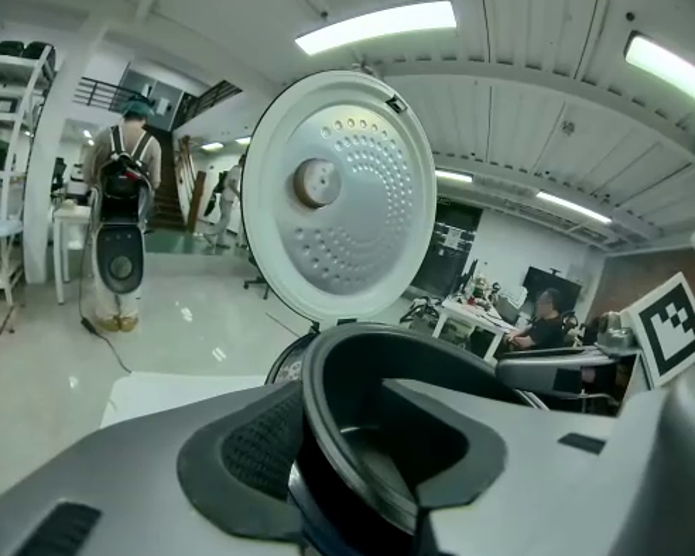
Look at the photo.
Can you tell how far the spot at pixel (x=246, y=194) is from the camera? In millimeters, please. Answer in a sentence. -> The spot at pixel (x=246, y=194) appears at a camera distance of 132 millimeters.
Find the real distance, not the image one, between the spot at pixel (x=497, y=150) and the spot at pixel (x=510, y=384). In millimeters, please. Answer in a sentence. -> Measured point to point, the spot at pixel (x=497, y=150) and the spot at pixel (x=510, y=384) are 3541 millimeters apart.
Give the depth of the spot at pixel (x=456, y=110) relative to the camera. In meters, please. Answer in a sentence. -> The spot at pixel (x=456, y=110) is at a depth of 1.973 meters.
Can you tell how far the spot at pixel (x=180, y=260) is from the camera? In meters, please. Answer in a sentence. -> Seen from the camera, the spot at pixel (x=180, y=260) lies at a depth of 2.612 meters.
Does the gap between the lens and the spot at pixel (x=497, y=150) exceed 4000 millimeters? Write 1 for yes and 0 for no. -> 0
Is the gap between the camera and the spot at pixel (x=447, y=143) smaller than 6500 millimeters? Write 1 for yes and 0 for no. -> 1
